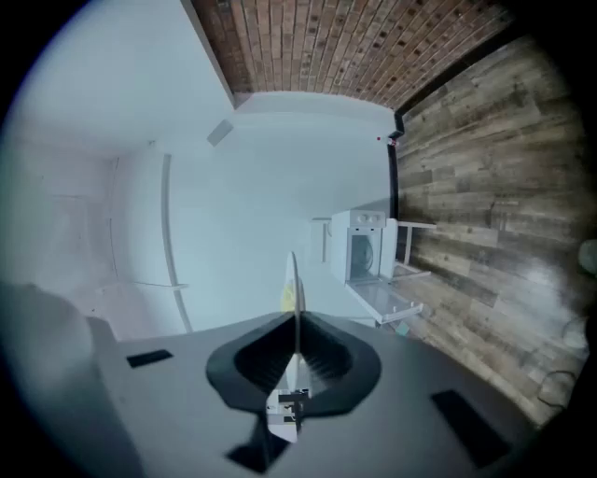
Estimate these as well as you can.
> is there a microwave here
yes
